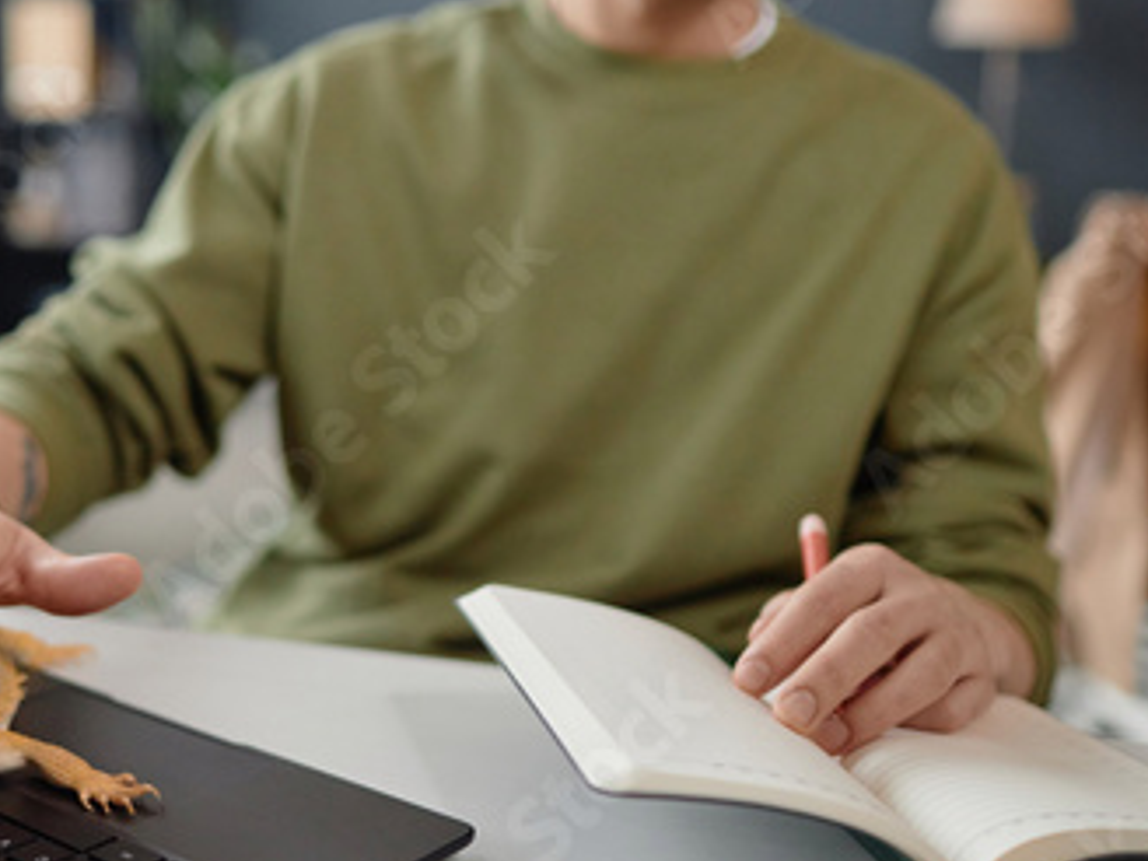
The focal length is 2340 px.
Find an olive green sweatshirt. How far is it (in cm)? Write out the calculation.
Location: (565, 327)
Edge pixels: (8, 337), (1027, 337)
Size in pixels = 1027 - 8 = 1019 px
Physical size: about 63.2 cm
Depth = focal length * physical size / size in pixels = 2340 * 63.2 / 1019 = 145.1 cm
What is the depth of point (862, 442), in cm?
142.0
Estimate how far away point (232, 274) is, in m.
1.48
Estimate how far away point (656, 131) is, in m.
1.47
